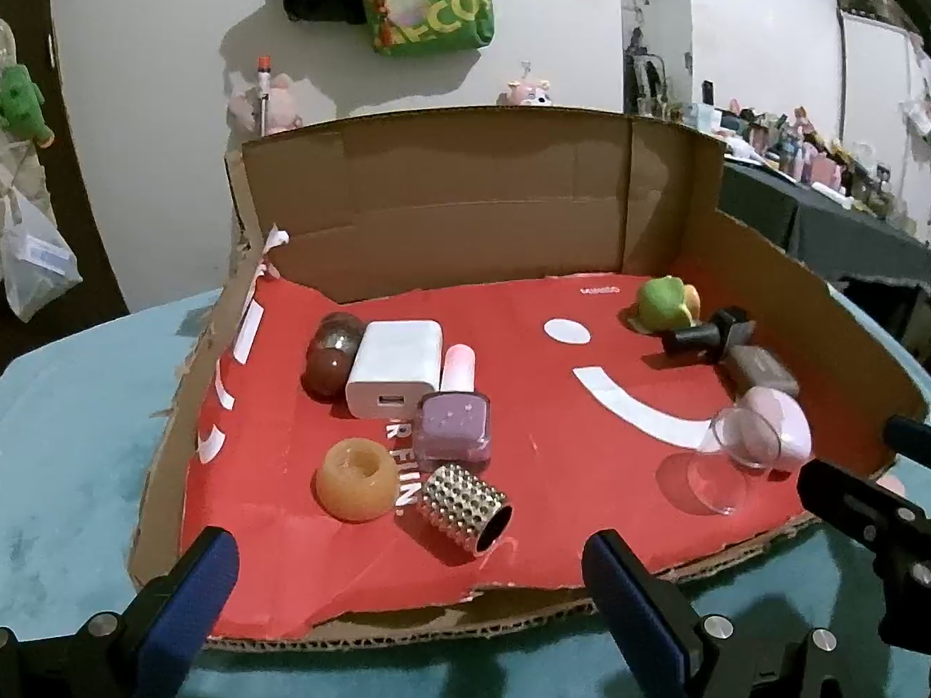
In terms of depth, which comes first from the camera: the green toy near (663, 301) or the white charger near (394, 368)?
the white charger
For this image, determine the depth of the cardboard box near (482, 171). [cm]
27.1 cm
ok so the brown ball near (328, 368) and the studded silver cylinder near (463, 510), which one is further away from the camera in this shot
the brown ball
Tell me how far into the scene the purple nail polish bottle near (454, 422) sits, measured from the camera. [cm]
19.2 cm
